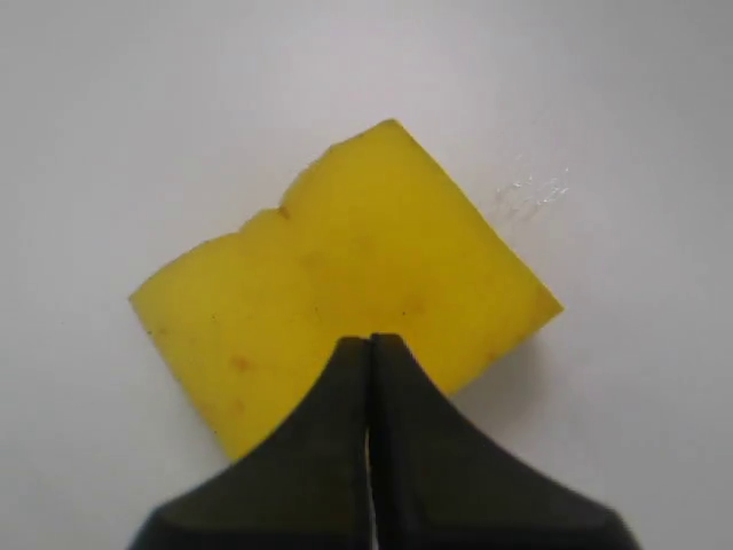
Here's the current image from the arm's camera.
Please tell me the depth of the spot at pixel <39, 389> as seen from the camera. [centimetres] No need to be exact. Reply in plain English. Measured from the camera, the spot at pixel <39, 389> is 27 centimeters away.
the camera and the spot at pixel <178, 445> more than 20 centimeters apart? Answer yes or no. yes
From the camera, how far is the spot at pixel <182, 492> (centimetres)? No need to be exact. Reply in plain English. From where the picture was taken, the spot at pixel <182, 492> is about 25 centimeters away.
If I'm looking through this camera, how far away is the spot at pixel <183, 92> (centimetres)? No need to be exact. Reply in plain English. In camera coordinates, the spot at pixel <183, 92> has a depth of 28 centimeters.
i need the depth for the spot at pixel <600, 259>
[centimetres] No need to be exact. Reply in plain English. Measured from the camera, the spot at pixel <600, 259> is 25 centimeters away.
Is the gap between the camera and the spot at pixel <584, 390> smaller than 12 centimeters? Answer yes or no. no
